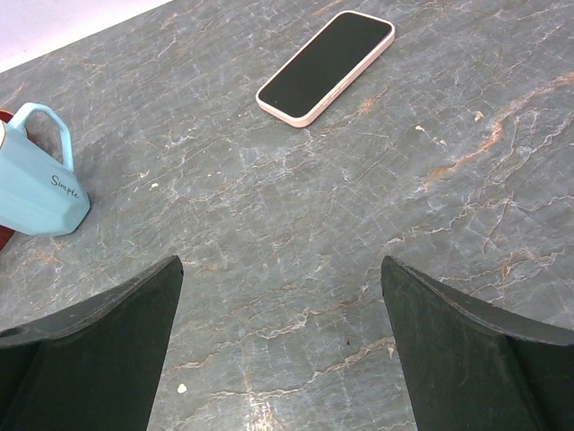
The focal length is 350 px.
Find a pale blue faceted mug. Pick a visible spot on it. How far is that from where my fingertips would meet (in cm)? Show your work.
Where the fingertips would meet: at (280, 265), depth ~ 14.9 cm
Pale blue faceted mug: at (36, 192), depth ~ 31.5 cm
Ahead = object depth - fingertip depth = 31.5 - 14.9 = 16.6 cm
Right of the fingertips ~ -22.5 cm
Down from the fingertips ~ -4.2 cm
Straight-line distance = sqrt(ahead**2 + right**2 + down**2) = sqrt(16.6**2 + (-22.5)**2 + (-4.2)**2) = 28.3 cm
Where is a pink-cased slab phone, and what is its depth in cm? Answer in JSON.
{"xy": [325, 67], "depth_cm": 35.7}
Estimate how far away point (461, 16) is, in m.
0.351
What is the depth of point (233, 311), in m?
0.280
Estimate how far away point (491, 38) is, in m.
0.328
